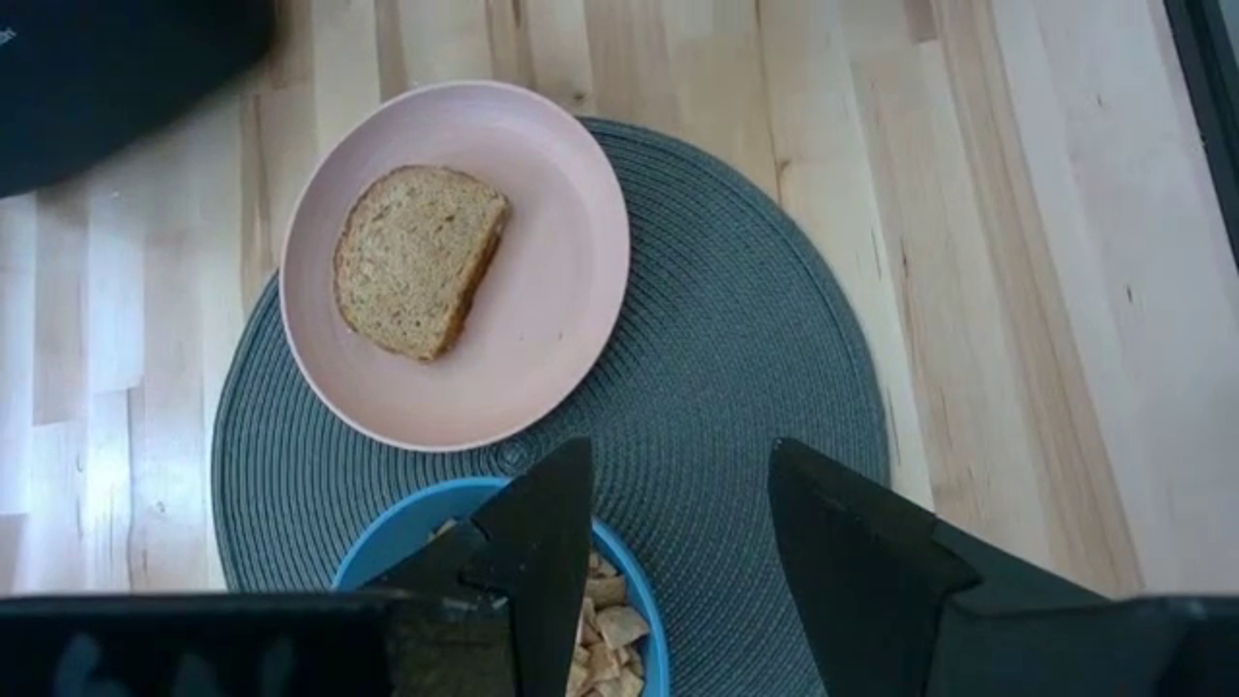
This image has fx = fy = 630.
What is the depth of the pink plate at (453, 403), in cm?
32.3
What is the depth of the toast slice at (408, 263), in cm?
33.5
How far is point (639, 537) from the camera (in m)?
0.31
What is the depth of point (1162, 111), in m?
0.29
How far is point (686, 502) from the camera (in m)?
0.31
